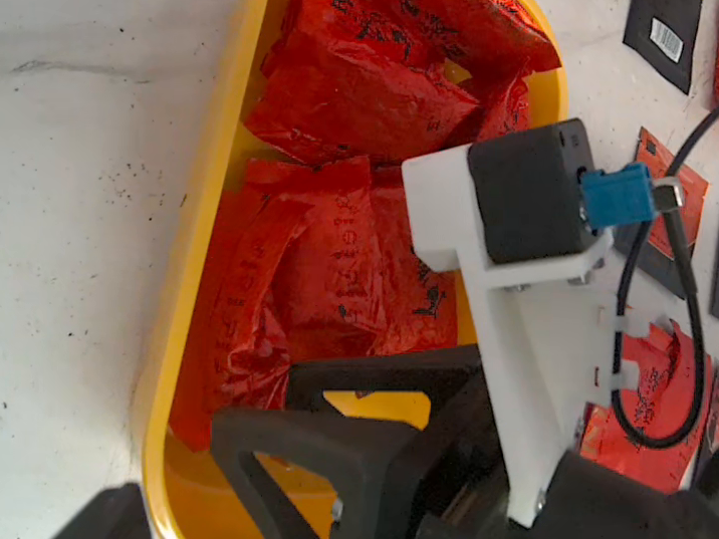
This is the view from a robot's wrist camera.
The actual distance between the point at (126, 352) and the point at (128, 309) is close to 1.5 centimetres.
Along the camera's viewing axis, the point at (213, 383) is 25.3 centimetres out.
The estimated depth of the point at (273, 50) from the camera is 27.9 centimetres.
